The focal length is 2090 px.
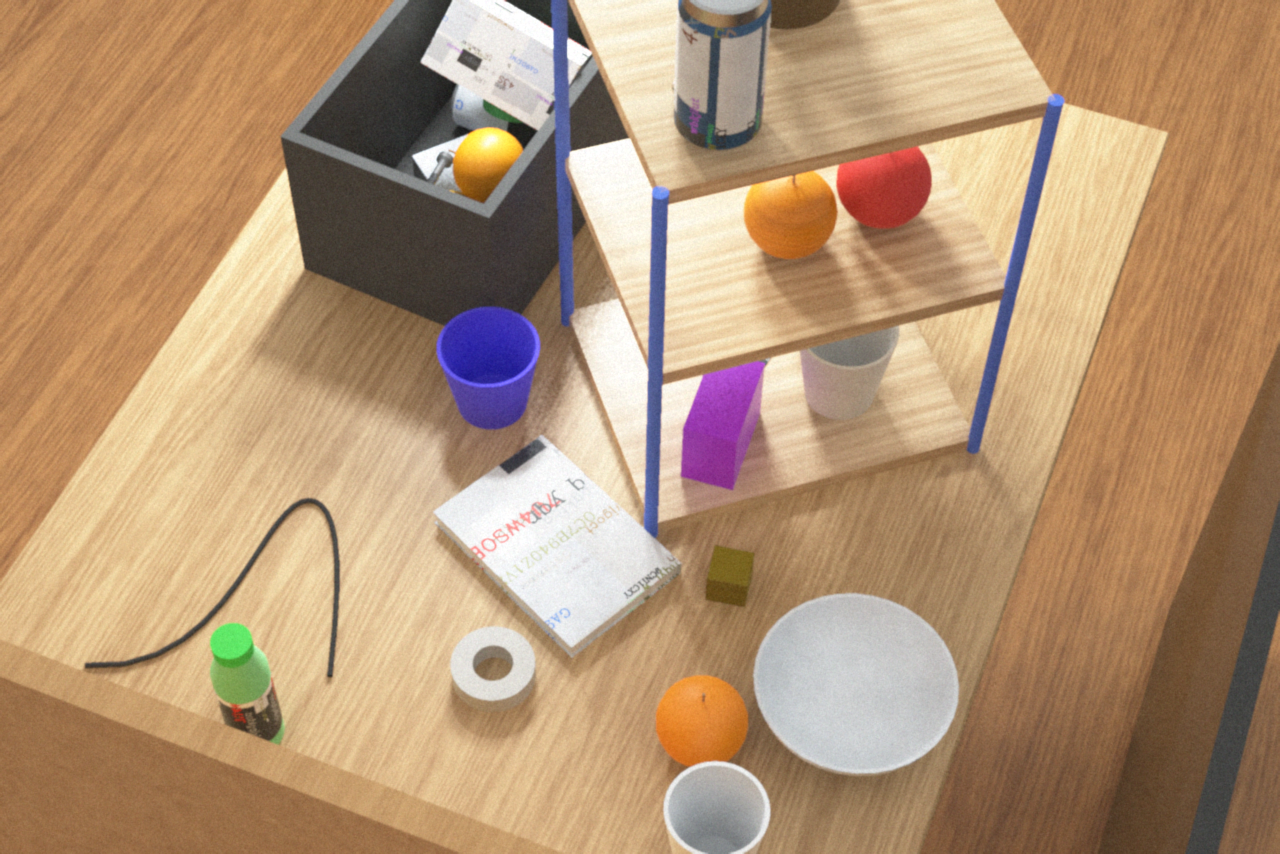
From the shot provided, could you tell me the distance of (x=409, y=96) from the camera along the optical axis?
192.8 cm

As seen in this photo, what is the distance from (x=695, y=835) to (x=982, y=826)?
0.958m

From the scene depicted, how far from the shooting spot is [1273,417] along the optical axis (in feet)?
6.238

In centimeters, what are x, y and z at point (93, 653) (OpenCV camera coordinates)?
(-43.1, 17.9, 165.0)

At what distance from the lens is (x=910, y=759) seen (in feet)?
5.096

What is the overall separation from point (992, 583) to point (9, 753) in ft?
2.659

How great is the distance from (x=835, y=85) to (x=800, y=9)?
64 millimetres

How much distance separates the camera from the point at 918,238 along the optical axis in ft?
5.361

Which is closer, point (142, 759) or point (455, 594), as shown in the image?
point (142, 759)

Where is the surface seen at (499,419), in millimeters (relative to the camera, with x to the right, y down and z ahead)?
(-119, -6, 1769)

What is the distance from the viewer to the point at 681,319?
1583 millimetres

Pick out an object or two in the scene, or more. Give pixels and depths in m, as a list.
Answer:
- bowl (855, 684): 1.637 m

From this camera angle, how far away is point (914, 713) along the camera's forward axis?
5.304 feet

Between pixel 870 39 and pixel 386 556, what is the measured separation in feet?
1.893

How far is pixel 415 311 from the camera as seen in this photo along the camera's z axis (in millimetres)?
1855

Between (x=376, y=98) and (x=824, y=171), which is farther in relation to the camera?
(x=376, y=98)

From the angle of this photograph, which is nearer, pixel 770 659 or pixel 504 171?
pixel 770 659

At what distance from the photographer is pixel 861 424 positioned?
5.820 feet
